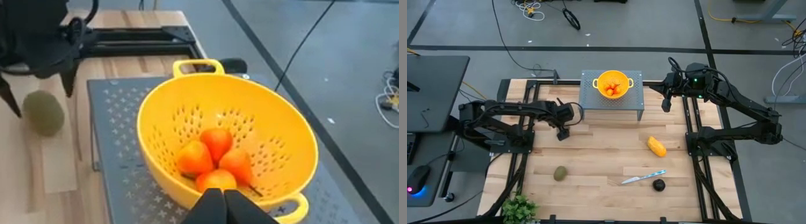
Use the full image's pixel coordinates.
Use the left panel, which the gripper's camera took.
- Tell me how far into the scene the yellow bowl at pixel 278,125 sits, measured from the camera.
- The yellow bowl at pixel 278,125 sits about 0.36 metres away.
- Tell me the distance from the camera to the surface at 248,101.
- I'd say 0.38 metres.
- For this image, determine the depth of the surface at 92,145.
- Looks like 0.57 metres.
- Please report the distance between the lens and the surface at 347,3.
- Somewhere near 3.49 metres.
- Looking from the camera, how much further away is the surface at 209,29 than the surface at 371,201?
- About 0.97 metres.
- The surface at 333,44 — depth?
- Somewhere near 2.86 metres.
